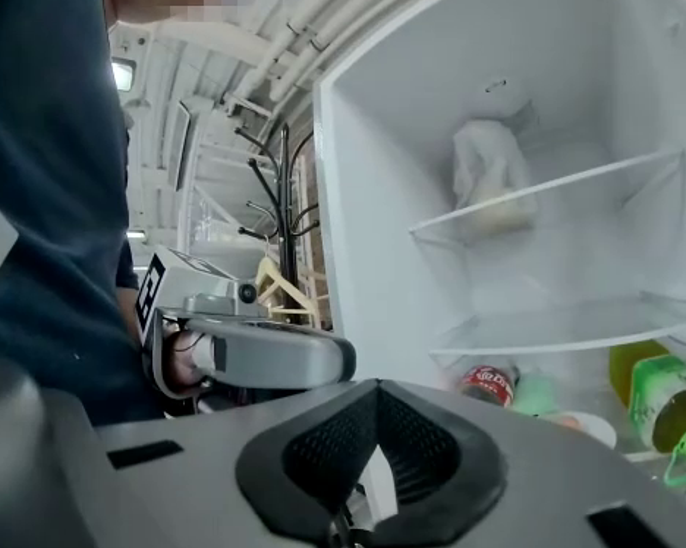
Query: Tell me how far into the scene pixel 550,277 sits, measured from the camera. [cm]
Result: 36.6 cm.
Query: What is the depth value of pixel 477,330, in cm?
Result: 48.4 cm.
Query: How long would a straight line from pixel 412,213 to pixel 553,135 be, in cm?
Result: 38.9 cm.
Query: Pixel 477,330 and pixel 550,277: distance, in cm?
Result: 22.2 cm.
